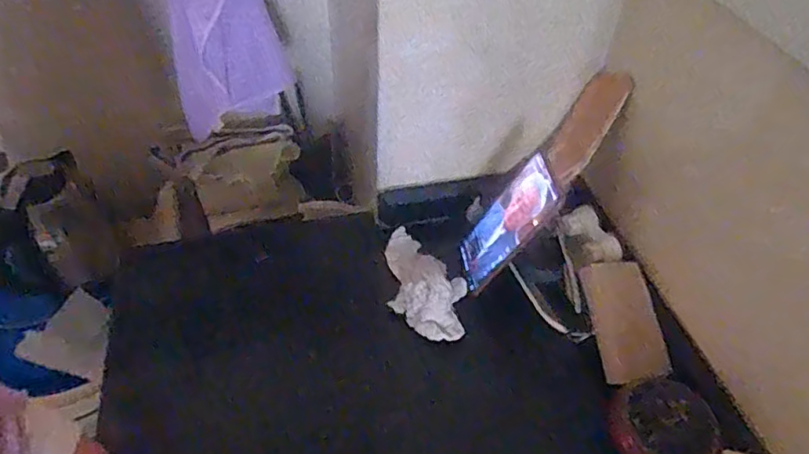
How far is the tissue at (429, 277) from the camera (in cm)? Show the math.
Edge pixels: (385, 261), (465, 330)
Physical size parallel to the image plane ≈ 11.3 cm
Size in the image = √((465 - 385)² + (330 - 261)²) = 106 px
Focal length ≈ 570 px
Distance = focal length · physical size / size in the image = 570 · 11.3 / 106 = 60.8 cm
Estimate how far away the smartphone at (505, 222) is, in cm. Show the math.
Edge pixels: (552, 177), (466, 281)
Physical size parallel to the image plane ≈ 13.9 cm
Size in the image = √((552 - 466)² + (281 - 177)²) = 135 px
Distance = focal length · physical size / size in the image = 570 · 13.9 / 135 = 58.7 cm
